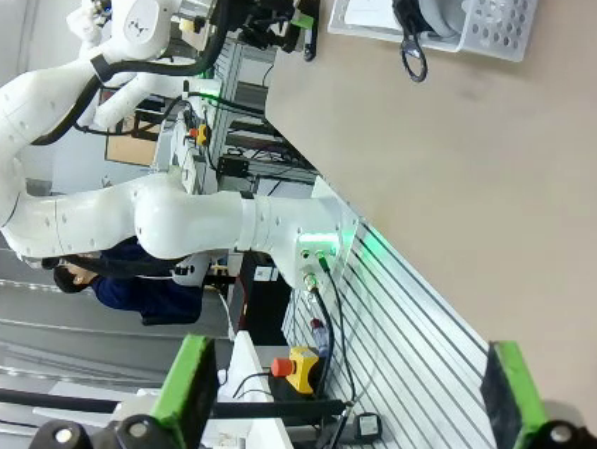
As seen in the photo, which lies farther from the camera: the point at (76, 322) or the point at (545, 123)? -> the point at (76, 322)
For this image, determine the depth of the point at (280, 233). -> 39.1 inches
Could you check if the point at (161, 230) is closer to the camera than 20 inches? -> no
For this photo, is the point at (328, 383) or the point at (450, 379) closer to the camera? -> the point at (450, 379)
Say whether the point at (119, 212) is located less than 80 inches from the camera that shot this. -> yes
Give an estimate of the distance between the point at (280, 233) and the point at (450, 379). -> 18.4 inches
